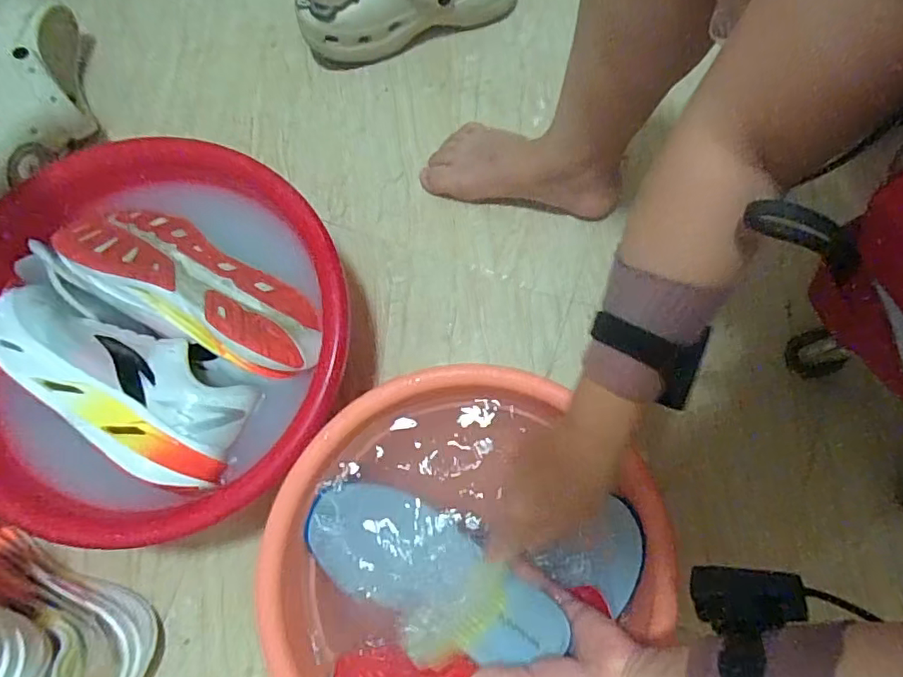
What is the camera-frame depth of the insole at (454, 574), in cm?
48.3
